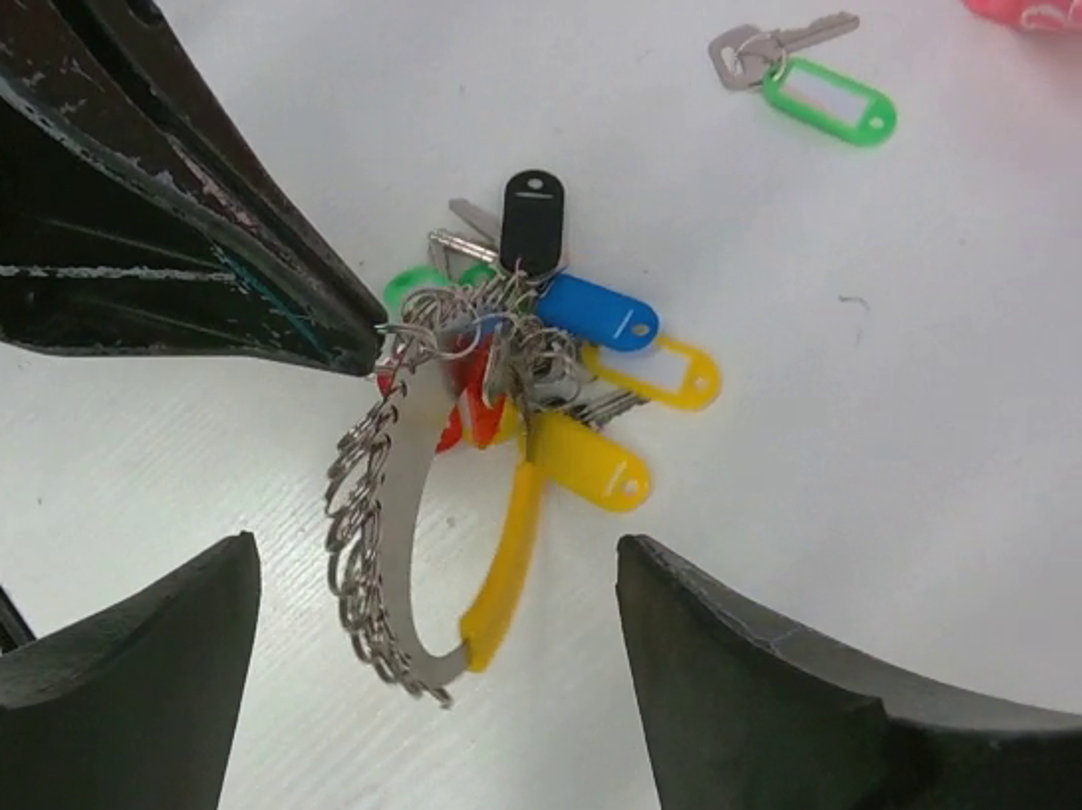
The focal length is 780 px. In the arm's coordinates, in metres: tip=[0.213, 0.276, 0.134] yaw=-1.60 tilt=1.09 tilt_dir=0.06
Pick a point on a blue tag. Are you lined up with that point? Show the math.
Blue tag: at (594, 312)
Going straight down, the gripper lands at: (500, 579)
Offset right in the picture ≈ 0.035 m
Offset up in the picture ≈ 0.091 m
Picture right, in the arm's axes = (cos(yaw), sin(yaw)) = (cos(-1.60), sin(-1.60)) = (-0.029, -1.000)
Picture up, in the arm's axes = (-sin(yaw), cos(yaw)) = (1.000, -0.029)
Move = offset right × picture right + offset up × picture up = 0.035 × (-0.029, -1.000) + 0.091 × (1.000, -0.029) = (0.090, -0.038) m
Target = tip + move = (0.213, 0.276) + (0.090, -0.038) = (0.303, 0.238) m
Distance to move = √(0.090² + (-0.038)²) = 0.098 m
Lined up (within 0.02 m)? 0.098 ≥ 0.02, so no
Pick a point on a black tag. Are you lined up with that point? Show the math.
Black tag: at (533, 193)
Going straight down, the gripper lands at: (500, 579)
Offset right in the picture ≈ 0.015 m
Offset up in the picture ≈ 0.141 m
Picture right, in the arm's axes = (cos(yaw), sin(yaw)) = (cos(-1.60), sin(-1.60)) = (-0.029, -1.000)
Picture up, in the arm's axes = (-sin(yaw), cos(yaw)) = (1.000, -0.029)
Move = offset right × picture right + offset up × picture up = 0.015 × (-0.029, -1.000) + 0.141 × (1.000, -0.029) = (0.141, -0.019) m
Target = tip + move = (0.213, 0.276) + (0.141, -0.019) = (0.354, 0.257) m
Distance to move = √(0.141² + (-0.019)²) = 0.142 m
Lined up (within 0.02 m)? 0.142 ≥ 0.02, so no
